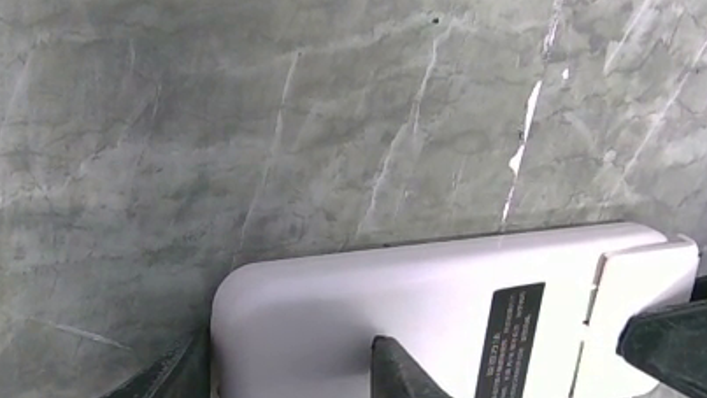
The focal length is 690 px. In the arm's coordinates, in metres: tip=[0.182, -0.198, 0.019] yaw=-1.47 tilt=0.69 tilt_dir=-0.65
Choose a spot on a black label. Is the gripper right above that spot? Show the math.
Black label: pixel (516, 307)
Going straight down, the gripper lands at: (293, 348)
Error right in the image ≈ 0.056 m
Error up in the image ≈ 0.000 m
Image right, in the arm's axes = (cos(yaw), sin(yaw)) = (cos(-1.47), sin(-1.47)) = (0.101, -0.995)
Image up, in the arm's axes = (-sin(yaw), cos(yaw)) = (0.995, 0.101)
Move = error right × image right + error up × image up = 0.056 × (0.101, -0.995) + 0.000 × (0.995, 0.101) = (0.006, -0.056) m
Goal = tip + move = (0.182, -0.198) + (0.006, -0.056) = (0.188, -0.254) m
Distance to move = √(0.006² + (-0.056)²) = 0.056 m
Lined up (within 0.02 m)? 0.056 ≥ 0.02, so no
